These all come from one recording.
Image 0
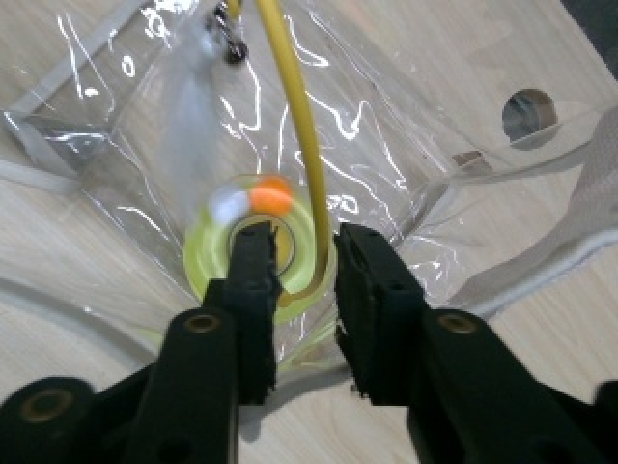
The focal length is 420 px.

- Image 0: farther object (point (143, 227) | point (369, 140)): point (369, 140)
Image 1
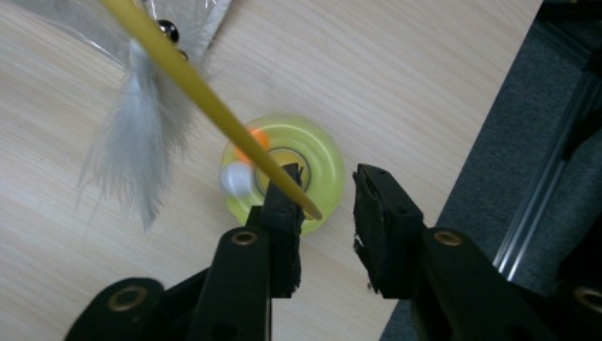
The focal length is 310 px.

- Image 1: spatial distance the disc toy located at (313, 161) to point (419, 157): 12 cm
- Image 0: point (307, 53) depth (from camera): 29 cm
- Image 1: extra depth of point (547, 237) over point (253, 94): 76 cm
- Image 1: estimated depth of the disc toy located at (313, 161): 21 cm
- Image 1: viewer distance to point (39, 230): 23 cm
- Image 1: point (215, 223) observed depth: 25 cm
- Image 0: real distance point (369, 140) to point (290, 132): 6 cm
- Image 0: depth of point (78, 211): 25 cm
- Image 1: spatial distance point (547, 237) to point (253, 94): 119 cm
